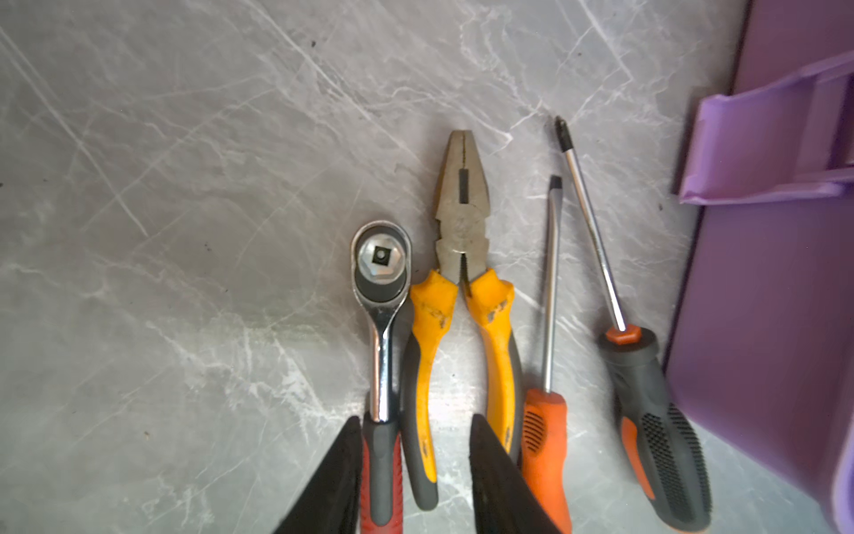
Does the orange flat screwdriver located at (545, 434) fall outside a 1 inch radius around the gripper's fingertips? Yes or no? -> Yes.
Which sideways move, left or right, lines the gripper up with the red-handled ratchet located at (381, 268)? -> Left.
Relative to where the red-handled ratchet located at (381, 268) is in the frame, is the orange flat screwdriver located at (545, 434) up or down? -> Down.
